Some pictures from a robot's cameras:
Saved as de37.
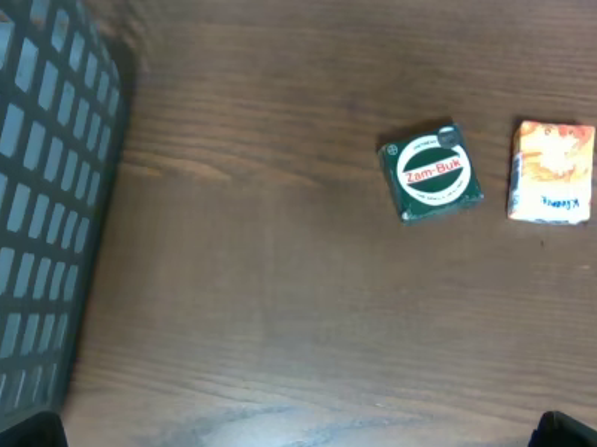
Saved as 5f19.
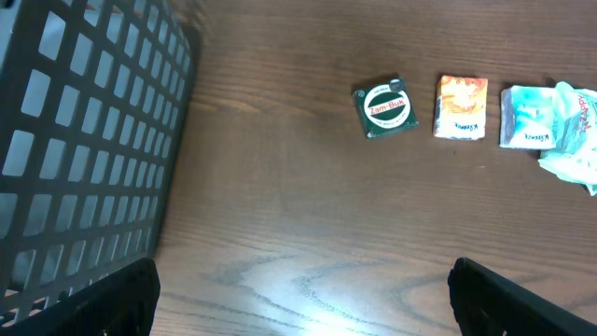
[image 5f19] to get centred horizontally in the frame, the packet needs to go left.
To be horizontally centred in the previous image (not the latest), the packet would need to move left.
